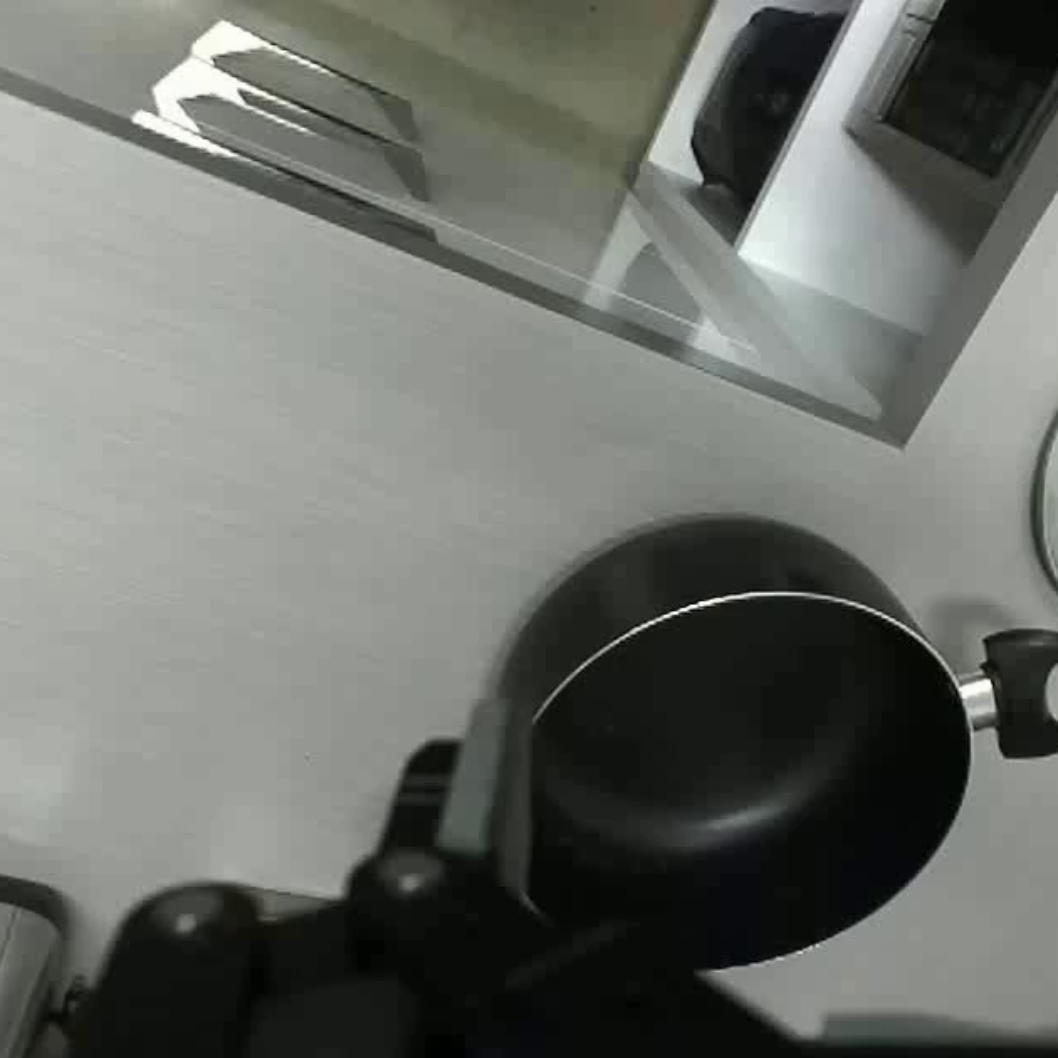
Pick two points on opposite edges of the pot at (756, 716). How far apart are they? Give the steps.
Real size ≈ 25.9 cm
Opposite edges: (507, 656), (946, 831)
Apparent size = √((946 - 507)² + (831 - 656)²) = 473 px
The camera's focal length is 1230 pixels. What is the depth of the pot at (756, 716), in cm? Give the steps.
Depth = focal length × real size / apparent size = 1230 × 25.9 / 473 = 67.4 cm
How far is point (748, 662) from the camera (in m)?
0.705
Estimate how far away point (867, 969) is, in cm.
85.9
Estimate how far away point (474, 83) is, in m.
1.437
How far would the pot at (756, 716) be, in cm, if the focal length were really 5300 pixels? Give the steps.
Depth = focal length × real size / apparent size = 5300 × 25.9 / 473 = 290.2 cm
